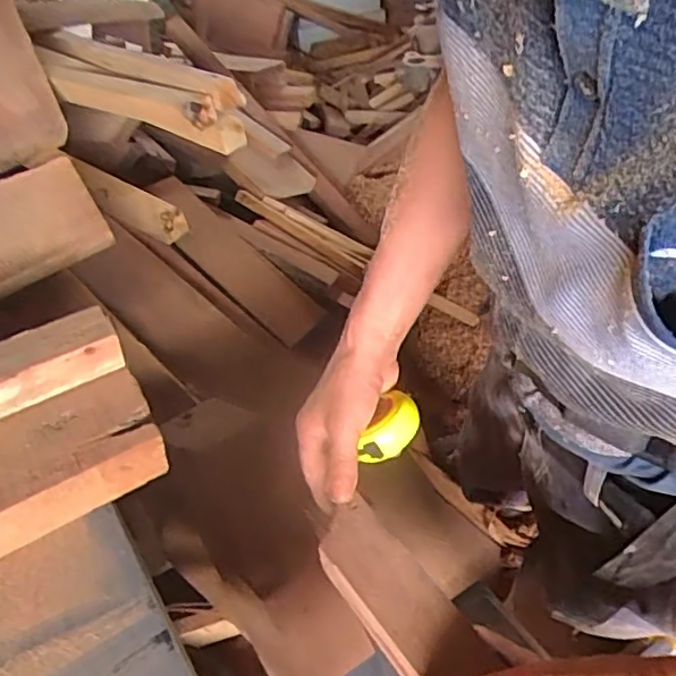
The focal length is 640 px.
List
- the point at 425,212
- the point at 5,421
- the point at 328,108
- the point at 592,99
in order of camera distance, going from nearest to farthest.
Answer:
the point at 592,99, the point at 425,212, the point at 5,421, the point at 328,108

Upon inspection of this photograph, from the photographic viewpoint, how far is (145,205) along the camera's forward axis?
42.34 inches

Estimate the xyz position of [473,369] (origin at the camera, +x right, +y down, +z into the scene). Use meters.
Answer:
(0.344, 0.080, 1.632)

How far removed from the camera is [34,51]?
1316 millimetres

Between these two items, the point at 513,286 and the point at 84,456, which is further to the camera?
the point at 84,456

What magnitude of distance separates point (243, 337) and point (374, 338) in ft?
2.19

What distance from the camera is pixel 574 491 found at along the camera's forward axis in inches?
19.12

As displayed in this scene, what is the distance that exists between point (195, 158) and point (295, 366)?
2.586 ft

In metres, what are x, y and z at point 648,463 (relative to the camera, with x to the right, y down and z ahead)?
(0.187, 0.076, 0.388)

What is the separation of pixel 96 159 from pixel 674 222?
1.26 metres

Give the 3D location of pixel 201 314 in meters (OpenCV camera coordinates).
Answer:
(-0.247, -0.042, 1.143)

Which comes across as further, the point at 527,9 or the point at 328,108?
the point at 328,108

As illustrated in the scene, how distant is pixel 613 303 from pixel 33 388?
0.53m

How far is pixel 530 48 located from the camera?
28.4 centimetres

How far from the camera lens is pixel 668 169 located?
0.23 meters

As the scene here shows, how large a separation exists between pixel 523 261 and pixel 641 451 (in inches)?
5.57

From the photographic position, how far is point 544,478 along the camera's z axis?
0.55 metres

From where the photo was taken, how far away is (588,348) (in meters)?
0.31

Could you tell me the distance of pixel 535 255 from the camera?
0.34 meters

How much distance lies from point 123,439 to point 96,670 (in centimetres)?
19.0

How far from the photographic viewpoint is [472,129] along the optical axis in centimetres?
36.5

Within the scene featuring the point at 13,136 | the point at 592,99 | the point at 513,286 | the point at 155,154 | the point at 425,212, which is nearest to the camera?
the point at 592,99

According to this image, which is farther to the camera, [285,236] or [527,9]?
[285,236]
